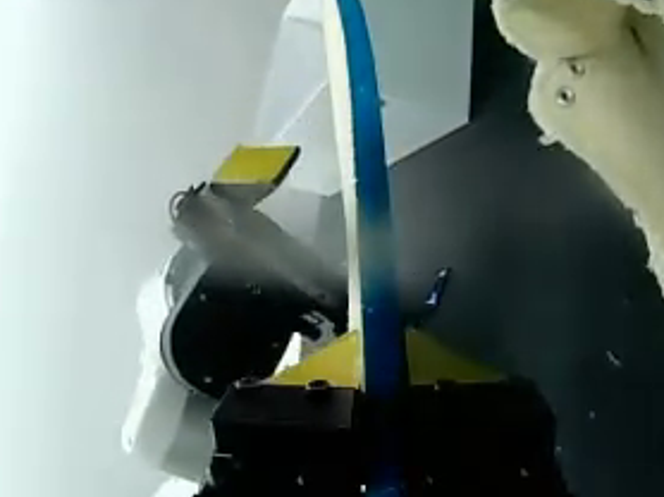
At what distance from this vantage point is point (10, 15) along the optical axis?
138.5cm

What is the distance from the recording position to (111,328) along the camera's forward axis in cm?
148.2

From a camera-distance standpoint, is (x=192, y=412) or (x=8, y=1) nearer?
(x=192, y=412)

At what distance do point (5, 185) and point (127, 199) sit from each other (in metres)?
0.43

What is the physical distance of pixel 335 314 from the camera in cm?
29.7

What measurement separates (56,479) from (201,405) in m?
1.53

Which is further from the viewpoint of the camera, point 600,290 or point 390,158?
point 390,158

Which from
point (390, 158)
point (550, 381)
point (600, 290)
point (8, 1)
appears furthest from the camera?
point (8, 1)

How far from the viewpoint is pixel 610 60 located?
0.642ft

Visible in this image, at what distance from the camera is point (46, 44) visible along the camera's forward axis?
1433 millimetres

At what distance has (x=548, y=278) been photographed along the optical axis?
322 mm

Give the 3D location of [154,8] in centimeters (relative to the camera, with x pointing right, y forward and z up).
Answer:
(-65.1, 155.4, 80.9)

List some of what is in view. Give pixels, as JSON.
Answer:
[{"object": "insole", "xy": [359, 161]}]

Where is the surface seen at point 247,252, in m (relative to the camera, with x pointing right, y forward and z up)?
(-0.047, 0.279, -0.003)

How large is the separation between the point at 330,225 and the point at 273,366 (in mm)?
478

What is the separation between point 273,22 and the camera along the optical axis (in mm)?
1693

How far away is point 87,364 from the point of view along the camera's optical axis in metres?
1.45

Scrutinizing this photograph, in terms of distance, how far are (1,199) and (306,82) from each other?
120.8 centimetres
